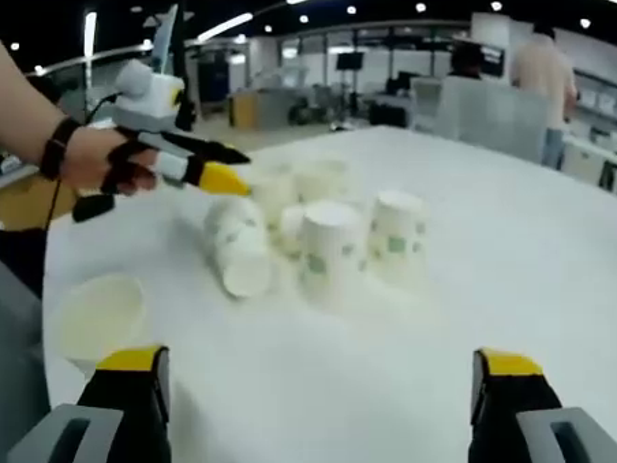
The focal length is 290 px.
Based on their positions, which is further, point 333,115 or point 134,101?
point 333,115

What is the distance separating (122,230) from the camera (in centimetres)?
39.2

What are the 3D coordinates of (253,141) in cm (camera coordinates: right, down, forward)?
(-84.0, -135.7, 419.1)

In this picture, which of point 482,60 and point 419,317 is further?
point 482,60

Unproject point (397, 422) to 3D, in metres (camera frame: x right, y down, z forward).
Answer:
(0.058, 0.127, 0.156)

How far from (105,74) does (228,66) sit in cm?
259.5

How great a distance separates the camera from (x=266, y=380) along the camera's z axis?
0.192 metres

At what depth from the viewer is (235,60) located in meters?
4.914

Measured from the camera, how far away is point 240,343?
0.729 ft

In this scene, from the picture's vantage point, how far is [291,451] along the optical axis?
142 millimetres

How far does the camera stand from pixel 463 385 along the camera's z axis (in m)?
0.173

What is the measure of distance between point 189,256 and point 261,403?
214 millimetres

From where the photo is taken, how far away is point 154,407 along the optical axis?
0.069 m

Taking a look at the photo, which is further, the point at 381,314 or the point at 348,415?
the point at 381,314

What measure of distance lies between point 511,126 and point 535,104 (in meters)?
0.132

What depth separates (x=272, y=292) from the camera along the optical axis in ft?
0.912

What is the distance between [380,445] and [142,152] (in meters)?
0.318

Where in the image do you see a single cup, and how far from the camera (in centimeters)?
(100,320), 14.4 centimeters
